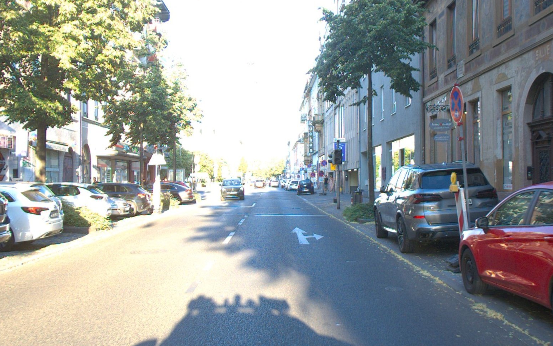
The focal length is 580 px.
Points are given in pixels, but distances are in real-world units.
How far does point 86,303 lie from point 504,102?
560 inches

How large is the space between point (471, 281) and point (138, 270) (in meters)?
5.43

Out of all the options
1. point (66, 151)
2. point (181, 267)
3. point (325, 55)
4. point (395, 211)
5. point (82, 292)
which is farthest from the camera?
point (66, 151)

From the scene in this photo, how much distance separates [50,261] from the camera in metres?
11.7

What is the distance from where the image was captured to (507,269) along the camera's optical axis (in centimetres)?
681

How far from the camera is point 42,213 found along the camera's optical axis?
13.3 m

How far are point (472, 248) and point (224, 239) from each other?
313 inches

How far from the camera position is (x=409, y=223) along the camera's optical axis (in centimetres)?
1158

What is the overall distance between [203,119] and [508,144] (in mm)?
30149

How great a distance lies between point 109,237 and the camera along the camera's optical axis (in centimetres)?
1637

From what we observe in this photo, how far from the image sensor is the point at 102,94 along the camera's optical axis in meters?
22.1

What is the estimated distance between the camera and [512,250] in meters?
6.56

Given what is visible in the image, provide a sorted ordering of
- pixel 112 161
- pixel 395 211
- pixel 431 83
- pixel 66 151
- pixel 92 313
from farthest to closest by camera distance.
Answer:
pixel 112 161, pixel 66 151, pixel 431 83, pixel 395 211, pixel 92 313

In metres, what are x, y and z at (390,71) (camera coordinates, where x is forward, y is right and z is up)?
(19.23, 3.80, 3.22)

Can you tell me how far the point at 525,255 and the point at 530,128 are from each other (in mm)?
10396

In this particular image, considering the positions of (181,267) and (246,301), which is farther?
(181,267)

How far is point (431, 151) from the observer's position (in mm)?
24846

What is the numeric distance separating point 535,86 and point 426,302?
10058mm

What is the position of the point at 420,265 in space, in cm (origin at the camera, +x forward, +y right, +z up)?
(1043, 262, -159)

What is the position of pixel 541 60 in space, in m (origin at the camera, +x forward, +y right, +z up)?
(14.67, 6.78, 2.74)

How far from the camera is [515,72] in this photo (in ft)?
52.7

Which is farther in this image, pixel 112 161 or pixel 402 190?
pixel 112 161
